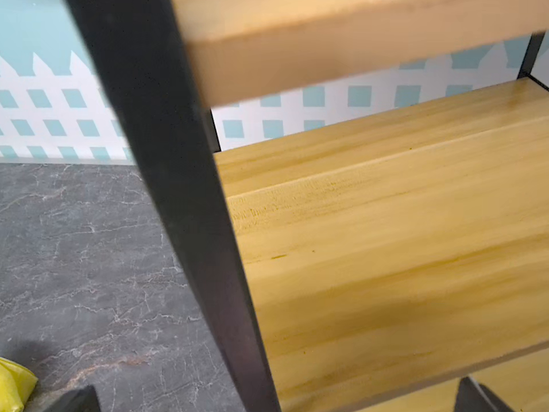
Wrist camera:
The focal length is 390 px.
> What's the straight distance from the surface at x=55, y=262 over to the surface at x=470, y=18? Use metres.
~0.532 m
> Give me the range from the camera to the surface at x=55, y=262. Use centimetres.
~48.8 cm
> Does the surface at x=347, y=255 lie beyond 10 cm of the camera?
yes
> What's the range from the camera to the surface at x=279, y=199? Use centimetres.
~27.6 cm
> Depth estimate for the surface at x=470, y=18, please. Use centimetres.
~6.8 cm
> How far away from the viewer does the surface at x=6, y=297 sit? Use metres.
~0.459 m
